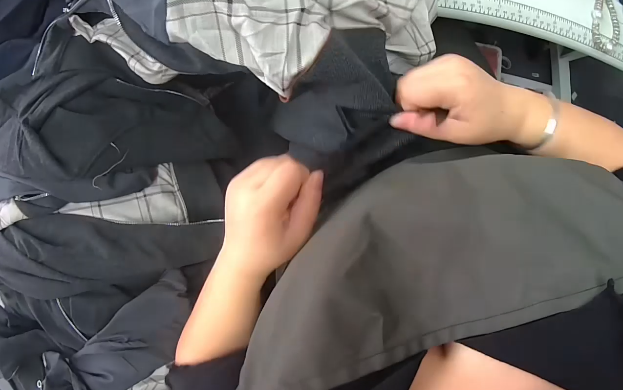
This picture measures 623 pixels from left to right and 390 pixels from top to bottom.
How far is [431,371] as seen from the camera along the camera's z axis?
0.16m

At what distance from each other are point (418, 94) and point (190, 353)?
0.34 m

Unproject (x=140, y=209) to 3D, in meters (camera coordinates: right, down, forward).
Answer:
(-0.225, 0.014, 0.352)

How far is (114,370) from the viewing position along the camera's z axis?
0.28 meters

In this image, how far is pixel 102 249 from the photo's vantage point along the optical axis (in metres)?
0.30

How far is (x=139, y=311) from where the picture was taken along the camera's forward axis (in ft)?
1.07

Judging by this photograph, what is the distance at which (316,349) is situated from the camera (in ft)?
0.51

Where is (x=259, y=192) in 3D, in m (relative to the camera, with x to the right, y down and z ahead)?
(-0.039, -0.002, 0.227)

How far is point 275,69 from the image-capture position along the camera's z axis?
19.9cm

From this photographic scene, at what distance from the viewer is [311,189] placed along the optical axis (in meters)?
0.24

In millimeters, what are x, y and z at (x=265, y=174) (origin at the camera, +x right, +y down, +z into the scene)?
(-36, -16, 231)

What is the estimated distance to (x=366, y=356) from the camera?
0.15 metres

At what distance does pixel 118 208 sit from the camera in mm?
334
